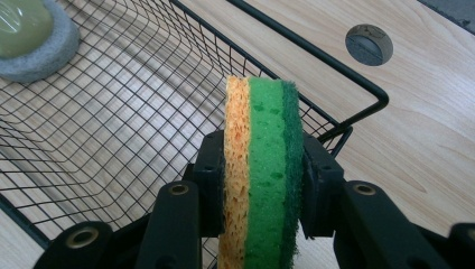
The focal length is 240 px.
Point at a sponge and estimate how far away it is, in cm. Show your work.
Pixel: (30, 67)
Opposite edges: (19, 81), (66, 15)
Span in pixels = √((66 − 19)² + (81 − 15)²) = 81 px
Actual span ≈ 6.9 cm
Depth = focal length × actual span ÷ span in pixels = 240 × 6.9 ÷ 81 = 20.4 cm
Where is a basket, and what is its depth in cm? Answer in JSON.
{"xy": [105, 126], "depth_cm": 20.8}
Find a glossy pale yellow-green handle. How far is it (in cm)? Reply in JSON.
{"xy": [25, 16], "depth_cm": 19.5}
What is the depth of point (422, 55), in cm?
24.6
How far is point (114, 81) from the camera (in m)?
0.219
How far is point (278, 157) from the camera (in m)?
0.079
